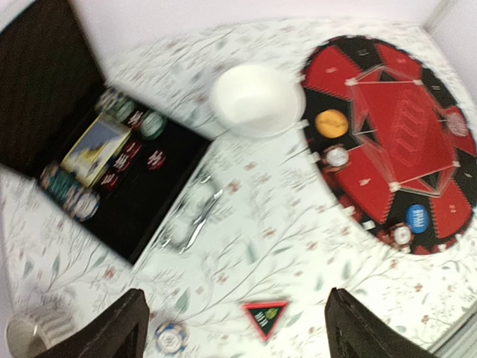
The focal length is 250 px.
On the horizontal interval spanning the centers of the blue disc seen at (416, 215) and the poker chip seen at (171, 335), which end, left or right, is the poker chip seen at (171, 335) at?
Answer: left
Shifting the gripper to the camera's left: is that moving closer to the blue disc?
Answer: no
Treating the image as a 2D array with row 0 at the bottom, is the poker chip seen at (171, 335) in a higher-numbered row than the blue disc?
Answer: no
